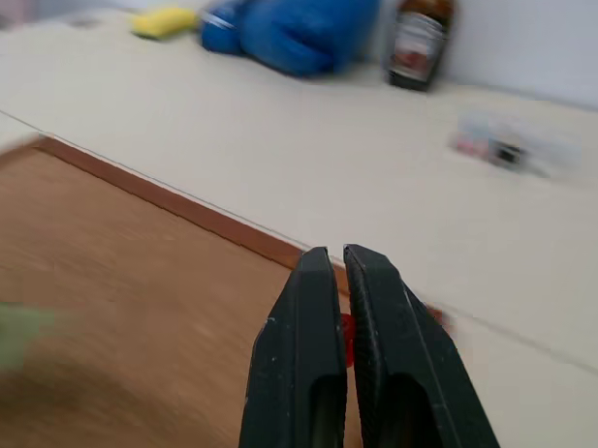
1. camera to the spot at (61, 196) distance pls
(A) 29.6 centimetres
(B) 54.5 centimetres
A
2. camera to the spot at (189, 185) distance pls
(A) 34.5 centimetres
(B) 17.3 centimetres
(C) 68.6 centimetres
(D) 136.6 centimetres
A
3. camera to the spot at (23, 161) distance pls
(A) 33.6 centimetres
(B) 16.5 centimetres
A
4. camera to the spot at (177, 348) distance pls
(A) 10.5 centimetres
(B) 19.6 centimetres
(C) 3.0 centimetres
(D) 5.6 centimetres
B
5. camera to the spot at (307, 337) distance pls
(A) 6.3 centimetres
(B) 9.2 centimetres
A
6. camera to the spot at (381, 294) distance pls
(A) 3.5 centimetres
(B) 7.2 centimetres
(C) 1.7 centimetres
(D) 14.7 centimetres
B
